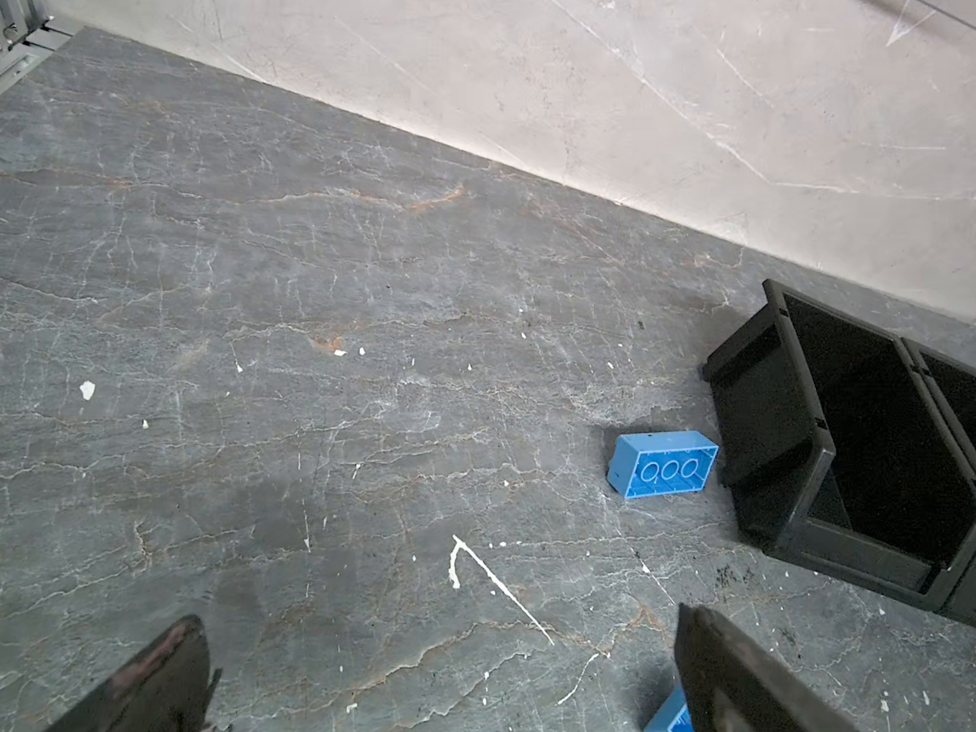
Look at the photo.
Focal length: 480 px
[request] If you read the photo like a line of English text, does the blue lego at 659,464 come after or before the middle?
[reply] After
[request] If you cut the photo vertically between the blue lego at 659,464 and the white scratch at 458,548, would the white scratch be on the left-hand piece?
[reply] Yes
[request] Is the black bin at 860,494 closest to the right or left edge of the photo?
[reply] Right
[request] If the robot grabbed at the view's centre and missed the black bin at 860,494, which way should the next attempt move, right or left?
[reply] Right
